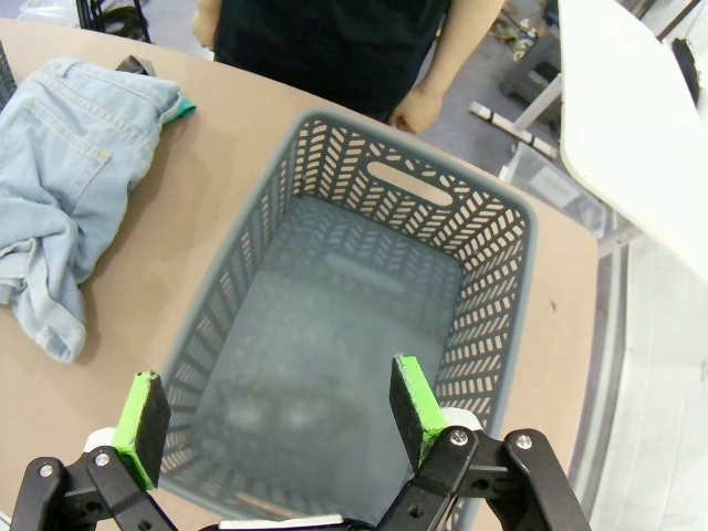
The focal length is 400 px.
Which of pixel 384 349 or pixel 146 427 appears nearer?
pixel 146 427

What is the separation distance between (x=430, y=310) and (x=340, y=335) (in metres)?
0.097

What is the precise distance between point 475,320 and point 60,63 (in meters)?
0.504

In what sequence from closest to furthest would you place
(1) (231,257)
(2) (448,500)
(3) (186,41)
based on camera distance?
(2) (448,500) < (1) (231,257) < (3) (186,41)

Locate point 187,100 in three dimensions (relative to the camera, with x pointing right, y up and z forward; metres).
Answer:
(-0.187, 0.197, 0.396)

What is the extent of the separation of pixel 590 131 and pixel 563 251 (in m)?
0.300

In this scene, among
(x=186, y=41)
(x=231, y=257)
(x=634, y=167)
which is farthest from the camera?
(x=186, y=41)

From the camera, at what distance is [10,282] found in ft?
0.879

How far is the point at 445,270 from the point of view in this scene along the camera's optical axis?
1.373ft

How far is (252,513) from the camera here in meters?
0.202

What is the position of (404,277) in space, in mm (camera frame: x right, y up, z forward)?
(51, -2, 406)

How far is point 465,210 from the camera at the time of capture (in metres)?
0.355

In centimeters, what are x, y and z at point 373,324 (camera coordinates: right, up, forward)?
(1.9, -4.8, 38.2)

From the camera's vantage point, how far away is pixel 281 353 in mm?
354

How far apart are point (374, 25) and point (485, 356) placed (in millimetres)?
421

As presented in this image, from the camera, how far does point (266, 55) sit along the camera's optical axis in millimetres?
517

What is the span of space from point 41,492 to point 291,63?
579mm

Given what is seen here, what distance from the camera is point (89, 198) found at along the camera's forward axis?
0.971 ft

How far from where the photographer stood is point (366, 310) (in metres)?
0.386

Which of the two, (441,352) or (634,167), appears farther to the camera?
(634,167)

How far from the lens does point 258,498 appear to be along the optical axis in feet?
0.831

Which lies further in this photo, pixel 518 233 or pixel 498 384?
pixel 518 233

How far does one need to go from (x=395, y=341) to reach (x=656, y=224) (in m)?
0.561
